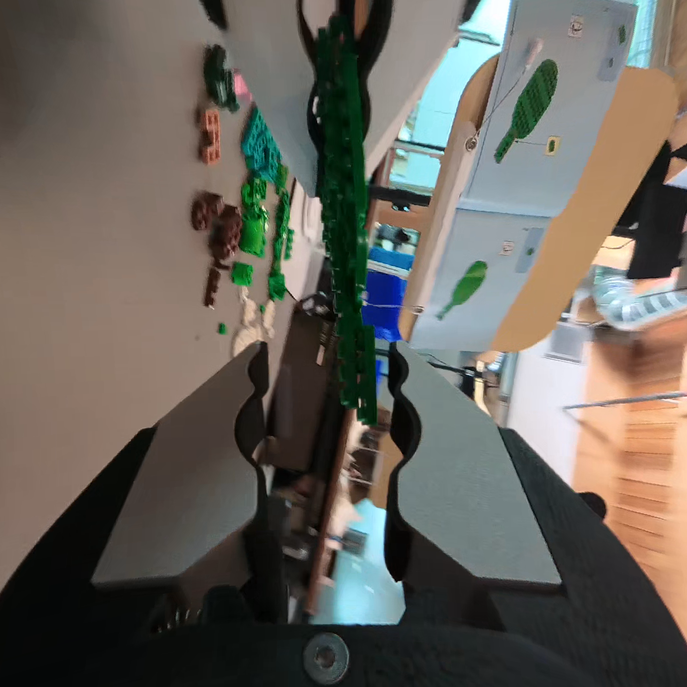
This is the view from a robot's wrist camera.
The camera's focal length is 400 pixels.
Q: Find which of pixel <161, 299> and pixel <50, 491> lies farther from the camera.
A: pixel <161, 299>
Q: Find which of pixel <313, 138> and pixel <224, 422> lies farther from the camera.
A: pixel <313, 138>
Q: Find which of pixel <30, 458> and pixel <484, 531> lies farther from the camera.
A: pixel <30, 458>
Q: What's the camera depth reading for pixel <377, 46>? (Unit: m) Number only.
A: 0.113
